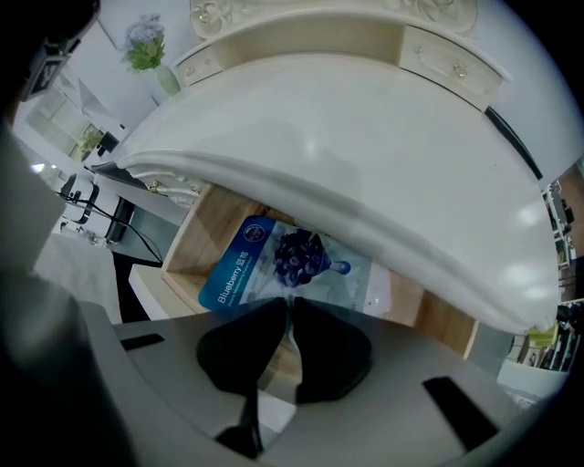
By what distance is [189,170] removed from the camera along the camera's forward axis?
8.2 cm

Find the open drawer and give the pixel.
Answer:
[187,251]

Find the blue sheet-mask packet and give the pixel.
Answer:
(292, 264)

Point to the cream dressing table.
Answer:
(365,155)

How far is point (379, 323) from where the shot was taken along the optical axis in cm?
6.2
